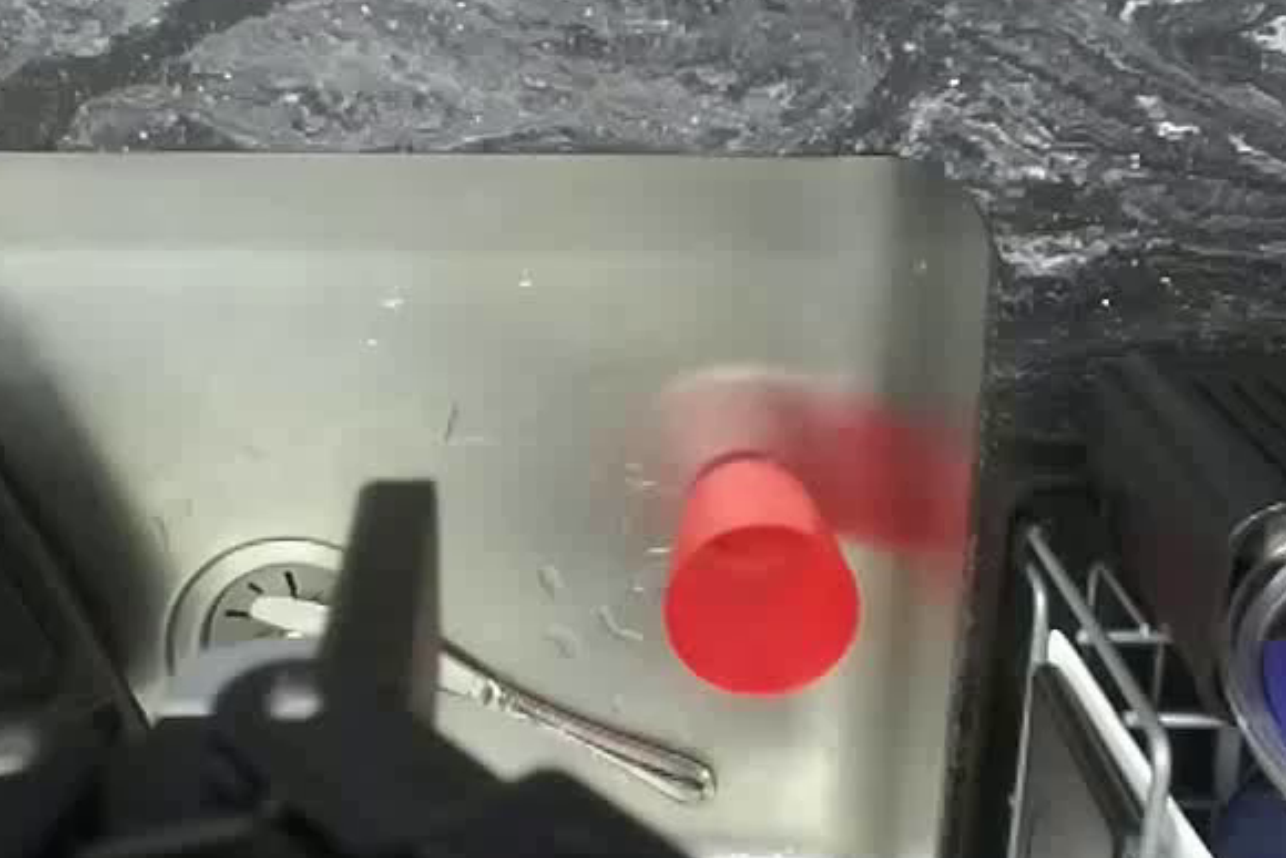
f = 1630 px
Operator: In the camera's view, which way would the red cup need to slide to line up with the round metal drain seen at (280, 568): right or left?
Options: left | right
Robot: left
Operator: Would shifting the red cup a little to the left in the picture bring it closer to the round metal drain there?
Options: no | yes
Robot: yes
